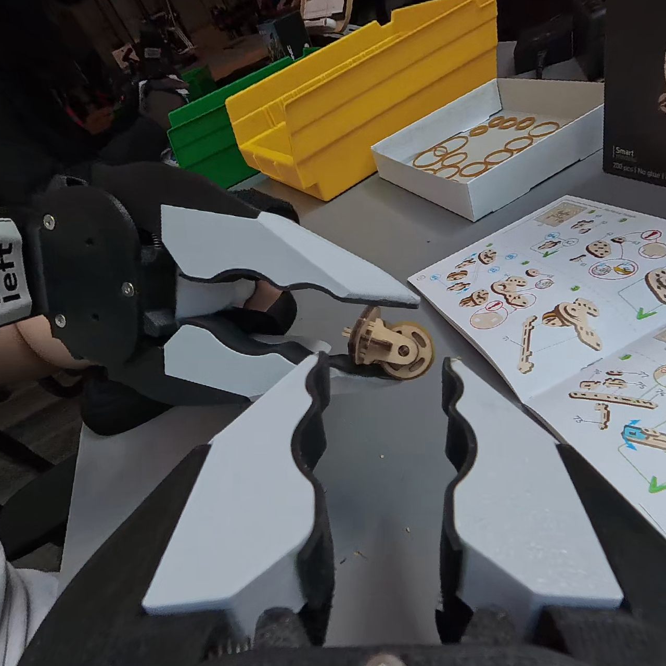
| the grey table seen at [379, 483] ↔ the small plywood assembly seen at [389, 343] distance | 9.3 cm |
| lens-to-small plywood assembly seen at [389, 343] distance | 14.4 cm |
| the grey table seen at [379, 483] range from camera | 20.1 cm |
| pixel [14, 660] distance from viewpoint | 24.4 cm |
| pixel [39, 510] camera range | 47.8 cm |
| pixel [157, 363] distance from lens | 19.2 cm |
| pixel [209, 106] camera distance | 87.6 cm |
